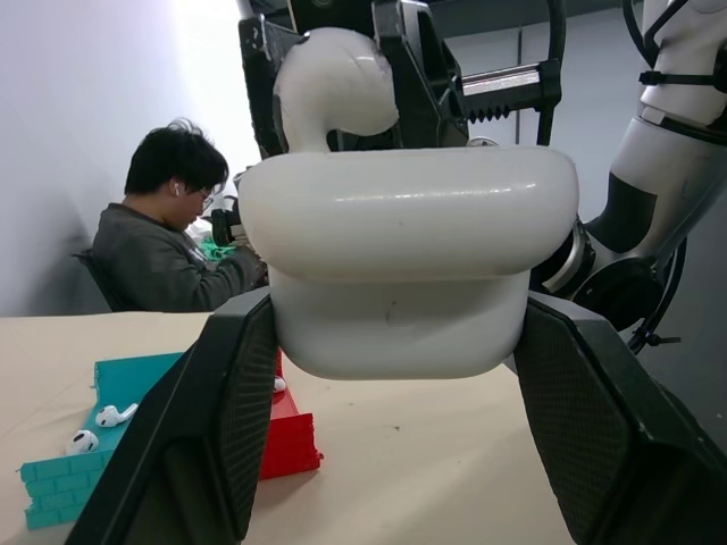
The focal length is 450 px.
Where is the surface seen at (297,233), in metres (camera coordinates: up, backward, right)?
(0.006, -0.070, -0.010)

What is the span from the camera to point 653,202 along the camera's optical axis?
290mm

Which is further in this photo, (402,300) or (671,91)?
(671,91)

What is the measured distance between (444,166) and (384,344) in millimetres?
34

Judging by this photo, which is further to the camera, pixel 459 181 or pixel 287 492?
pixel 287 492

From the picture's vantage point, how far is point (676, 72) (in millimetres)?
263

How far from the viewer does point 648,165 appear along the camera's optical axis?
0.286 m

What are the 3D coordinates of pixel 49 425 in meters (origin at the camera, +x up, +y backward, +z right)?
(-0.111, -0.324, -0.229)

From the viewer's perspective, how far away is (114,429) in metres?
0.332

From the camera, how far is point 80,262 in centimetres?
95.1

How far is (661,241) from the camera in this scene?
0.298m

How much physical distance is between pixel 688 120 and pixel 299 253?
0.296 m

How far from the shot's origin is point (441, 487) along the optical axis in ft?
0.825

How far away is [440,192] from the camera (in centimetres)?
6.9

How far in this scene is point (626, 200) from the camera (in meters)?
0.301

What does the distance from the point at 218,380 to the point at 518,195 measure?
53mm

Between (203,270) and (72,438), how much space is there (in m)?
0.664

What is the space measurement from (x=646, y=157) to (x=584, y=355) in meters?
0.279

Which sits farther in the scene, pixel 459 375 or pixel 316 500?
pixel 316 500

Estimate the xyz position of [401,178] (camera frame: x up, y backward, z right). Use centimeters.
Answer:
(1.5, -7.0, 0.6)

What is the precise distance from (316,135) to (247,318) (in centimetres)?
4.1
